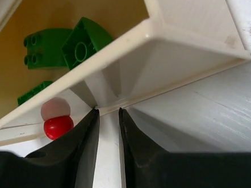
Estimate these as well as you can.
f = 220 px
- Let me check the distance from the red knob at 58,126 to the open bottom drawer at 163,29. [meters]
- About 0.115 meters.
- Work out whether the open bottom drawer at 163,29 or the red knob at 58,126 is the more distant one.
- The red knob.
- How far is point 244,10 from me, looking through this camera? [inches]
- About 4.1 inches.
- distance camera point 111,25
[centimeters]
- About 15.6 centimeters.
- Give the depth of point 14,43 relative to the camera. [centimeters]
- About 23.6 centimeters.
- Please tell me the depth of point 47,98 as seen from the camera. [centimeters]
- About 8.9 centimeters.
